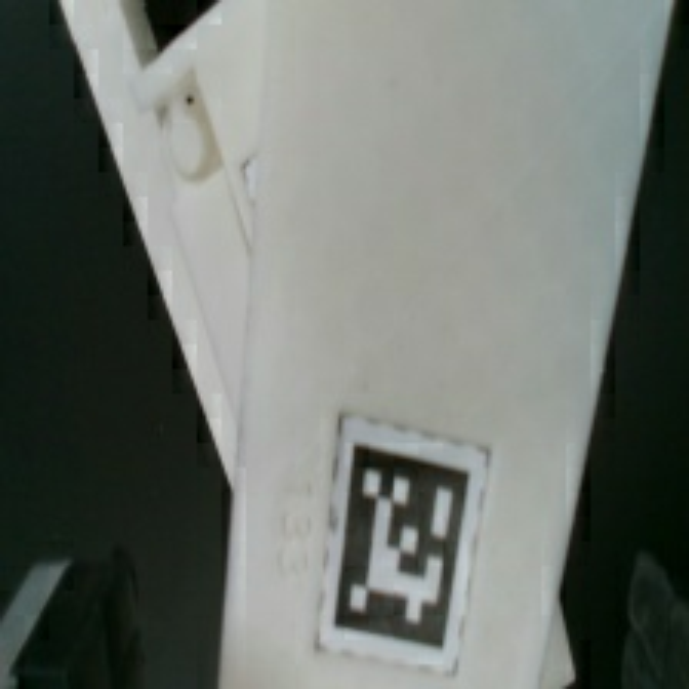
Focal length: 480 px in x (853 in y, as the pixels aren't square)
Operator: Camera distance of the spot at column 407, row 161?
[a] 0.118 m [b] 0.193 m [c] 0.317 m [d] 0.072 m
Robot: [d] 0.072 m
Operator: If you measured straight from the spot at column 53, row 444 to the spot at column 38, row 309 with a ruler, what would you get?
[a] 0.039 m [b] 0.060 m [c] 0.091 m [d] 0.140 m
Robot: [a] 0.039 m
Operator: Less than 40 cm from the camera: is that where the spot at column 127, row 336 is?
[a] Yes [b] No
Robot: [a] Yes
